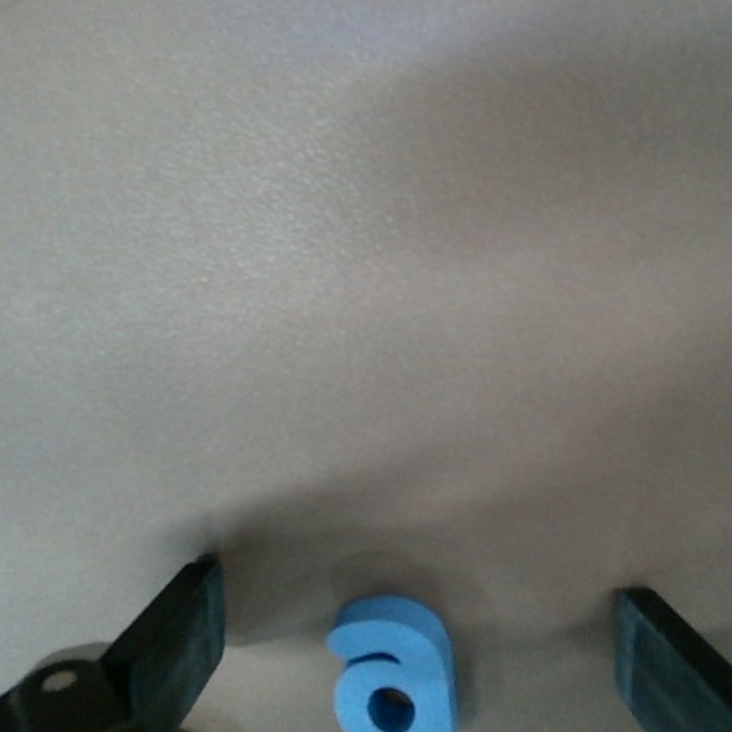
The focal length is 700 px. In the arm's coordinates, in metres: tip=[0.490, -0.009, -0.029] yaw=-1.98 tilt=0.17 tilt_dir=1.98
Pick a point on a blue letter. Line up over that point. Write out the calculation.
Blue letter: pixel (398, 679)
Spot straight below the gripper: (427, 602)
Offset right in the picture ≈ -0.001 m
Offset up in the picture ≈ 0.001 m
Picture right, in the arm's axes = (cos(yaw), sin(yaw)) = (cos(-1.98), sin(-1.98)) = (-0.398, -0.917)
Picture up, in the arm's axes = (-sin(yaw), cos(yaw)) = (0.917, -0.398)
Move = offset right · picture right + offset up · picture up = -0.001 · (-0.398, -0.917) + 0.001 · (0.917, -0.398) = (0.001, 0.001) m
Target = tip + move = (0.490, -0.009) + (0.001, 0.001) = (0.491, -0.008) m
Distance to move = √(0.001² + 0.001²) = 0.001 m
Lined up before the move (within 0.02 m)? 0.001 < 0.02, so yes
